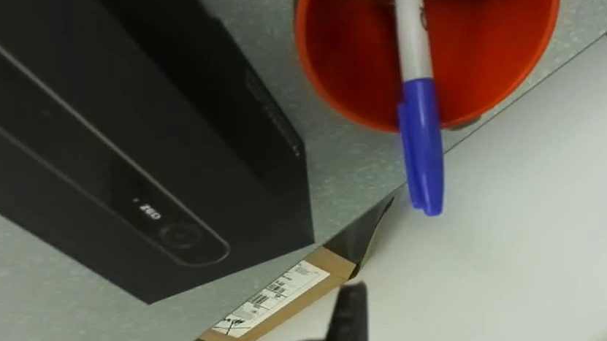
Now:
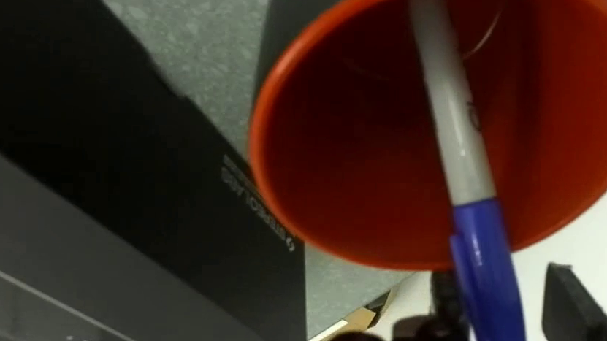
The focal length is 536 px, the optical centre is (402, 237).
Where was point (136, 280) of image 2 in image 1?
[196, 143]
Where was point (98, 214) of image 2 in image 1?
[175, 82]
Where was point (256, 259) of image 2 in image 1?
[274, 152]
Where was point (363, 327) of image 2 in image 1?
[343, 279]
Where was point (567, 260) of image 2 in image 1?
[528, 207]
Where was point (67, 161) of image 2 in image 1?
[154, 41]
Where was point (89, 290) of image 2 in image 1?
[159, 152]
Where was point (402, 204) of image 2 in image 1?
[392, 88]
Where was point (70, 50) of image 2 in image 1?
out of view
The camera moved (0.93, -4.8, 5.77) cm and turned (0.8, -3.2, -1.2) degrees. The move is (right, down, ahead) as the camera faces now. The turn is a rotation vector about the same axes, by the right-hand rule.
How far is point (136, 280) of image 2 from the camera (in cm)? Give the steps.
Match in image 1: (196, 143)
Lens distortion: small
Without the rotation = (196, 143) rotated by (-0.8, 3.2, 1.2) degrees = (232, 149)
Disparity in y = 149 − 280 = -131 px
Pixels from centre = 149 − 237 = -88 px
Depth = (focal length × move down − pixels from centre × move ahead) / disparity = (536 × (-4.8) − (-88) × 5.77) / (-131) = (-2572.8 − (-507.76)) / (-131) = -2065.04 / (-131) = 15.8 cm
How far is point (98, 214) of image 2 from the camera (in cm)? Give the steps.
Match in image 1: (175, 82)
Lens distortion: small
Without the rotation = (175, 82) rotated by (-0.8, 3.2, 1.2) degrees = (213, 89)
Disparity in y = 89 − 214 = -125 px
Pixels from centre = 89 − 237 = -148 px
Depth = (focal length × move down − pixels from centre × move ahead) / disparity = (536 × (-4.8) − (-148) × 5.77) / (-125) = (-2572.8 − (-853.96)) / (-125) = -1718.84 / (-125) = 13.8 cm
